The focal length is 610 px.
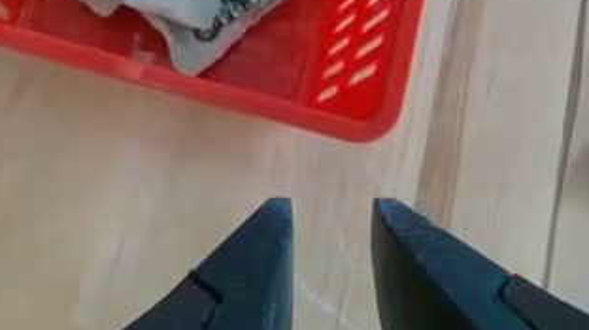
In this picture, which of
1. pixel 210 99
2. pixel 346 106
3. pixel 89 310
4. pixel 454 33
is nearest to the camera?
pixel 210 99

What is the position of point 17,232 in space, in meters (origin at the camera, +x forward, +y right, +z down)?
(0.170, -0.076, 0.019)

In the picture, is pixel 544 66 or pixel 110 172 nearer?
pixel 110 172

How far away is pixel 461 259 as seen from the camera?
80mm

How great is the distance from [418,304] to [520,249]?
0.123 m

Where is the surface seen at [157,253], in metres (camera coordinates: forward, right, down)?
(0.174, -0.038, 0.025)

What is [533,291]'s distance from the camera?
7.1cm

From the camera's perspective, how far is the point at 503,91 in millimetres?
196

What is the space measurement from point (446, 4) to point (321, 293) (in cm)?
9.9

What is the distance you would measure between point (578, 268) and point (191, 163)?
12.2 cm

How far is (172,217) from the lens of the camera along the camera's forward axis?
176mm

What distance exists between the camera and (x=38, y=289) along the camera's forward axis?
16.9 centimetres

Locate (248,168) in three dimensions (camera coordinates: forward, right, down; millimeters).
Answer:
(181, -14, 1)

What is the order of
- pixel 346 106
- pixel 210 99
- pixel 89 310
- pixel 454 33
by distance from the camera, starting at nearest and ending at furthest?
pixel 210 99, pixel 346 106, pixel 89 310, pixel 454 33

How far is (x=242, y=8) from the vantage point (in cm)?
17.1

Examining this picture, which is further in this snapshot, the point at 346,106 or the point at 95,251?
the point at 95,251

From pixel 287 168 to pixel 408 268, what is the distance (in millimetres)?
103

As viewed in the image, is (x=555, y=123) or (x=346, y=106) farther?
(x=555, y=123)

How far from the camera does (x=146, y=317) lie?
6.7 centimetres

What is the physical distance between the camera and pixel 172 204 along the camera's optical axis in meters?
0.177

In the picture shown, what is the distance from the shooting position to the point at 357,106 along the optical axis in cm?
14.1

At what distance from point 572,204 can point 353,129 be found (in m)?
0.103

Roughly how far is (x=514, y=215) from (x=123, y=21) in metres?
0.131
